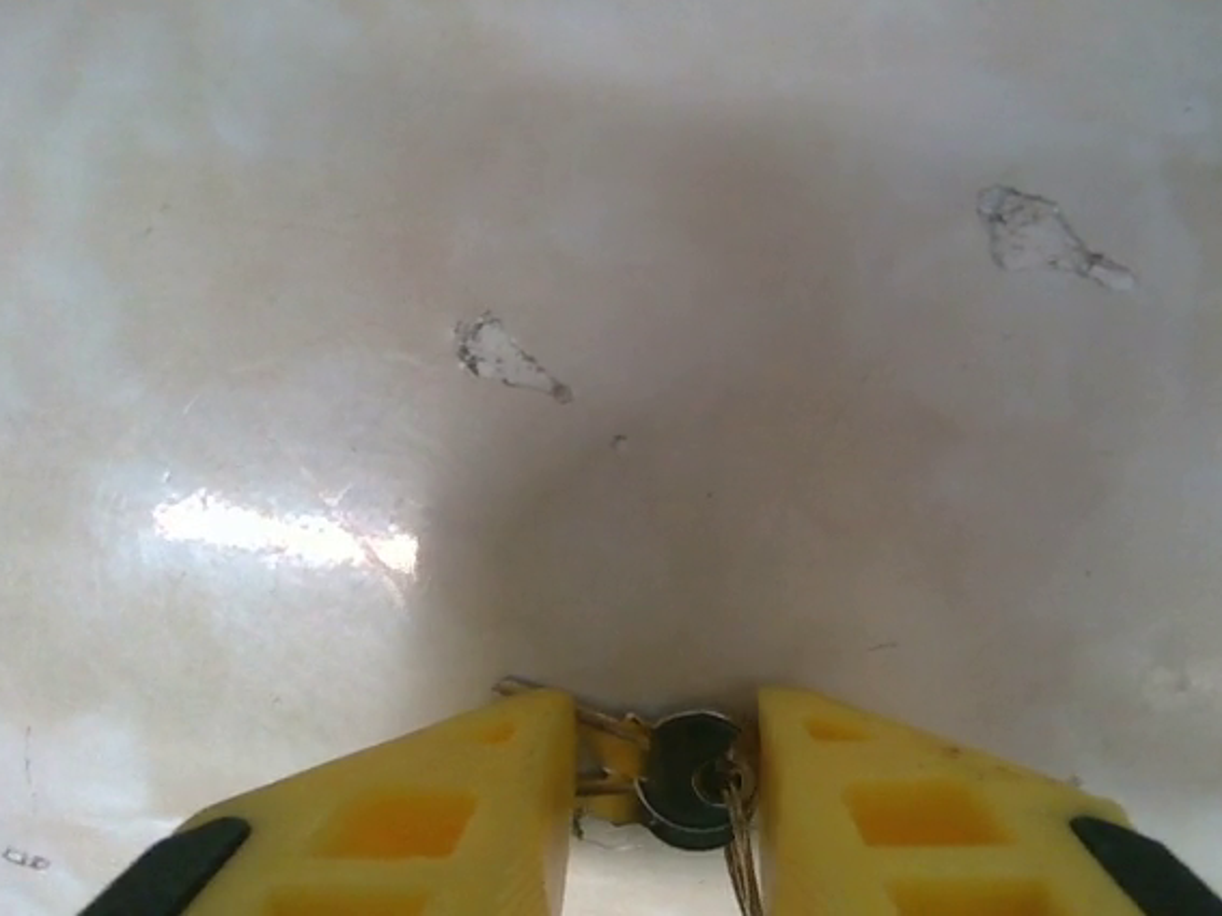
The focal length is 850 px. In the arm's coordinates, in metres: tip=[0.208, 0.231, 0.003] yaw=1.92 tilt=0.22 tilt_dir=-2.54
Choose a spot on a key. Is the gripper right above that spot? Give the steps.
Key: pixel (686, 770)
Where the gripper would land: (661, 728)
Gap right in the picture ≈ 0.003 m
Gap up in the picture ≈ -0.004 m
Picture right, in the arm's axes = (cos(yaw), sin(yaw)) = (cos(1.92), sin(1.92)) = (-0.342, 0.940)
Picture up, in the arm's axes = (-sin(yaw), cos(yaw)) = (-0.940, -0.342)
Move = gap right · picture right + gap up · picture up = 0.003 · (-0.342, 0.940) + (-0.004) · (-0.940, -0.342) = (0.003, 0.004) m
New position = tip + move = (0.208, 0.231) + (0.003, 0.004) = (0.211, 0.235) m
Length of the move = √(0.003² + 0.004²) = 0.005 m
Lined up (within 0.02 m)? 0.005 < 0.02, so yes
